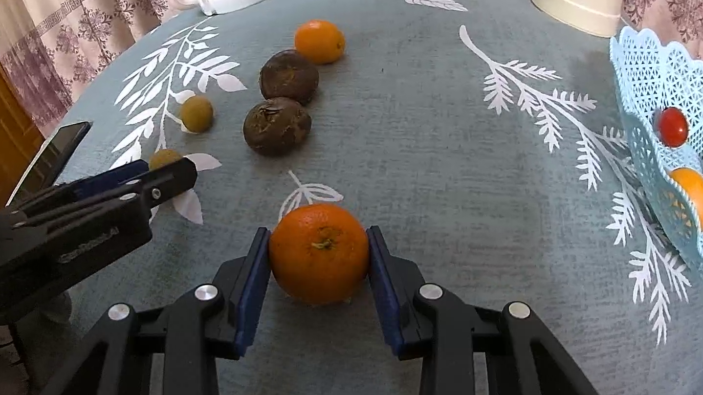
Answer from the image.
Input: Measure the width of the round orange tangerine at (318, 253) from the image. Measure in m.
Output: That'd be about 0.035 m.
Input: What's the distance from my viewpoint to the round orange tangerine at (318, 253)? Measure in m.
Output: 0.097 m from the camera.
